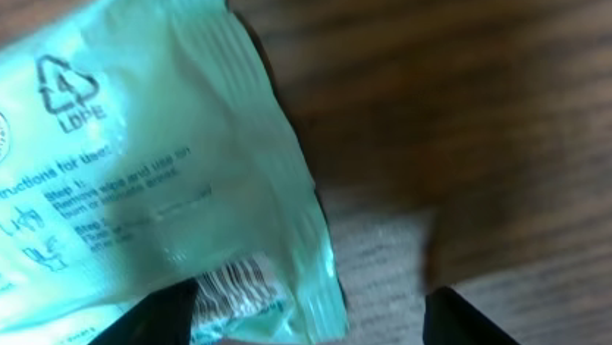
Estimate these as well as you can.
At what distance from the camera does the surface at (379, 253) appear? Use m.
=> 0.102
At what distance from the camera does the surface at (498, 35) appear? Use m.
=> 0.080
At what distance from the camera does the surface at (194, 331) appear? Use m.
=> 0.108
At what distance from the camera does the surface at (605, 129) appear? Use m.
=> 0.085
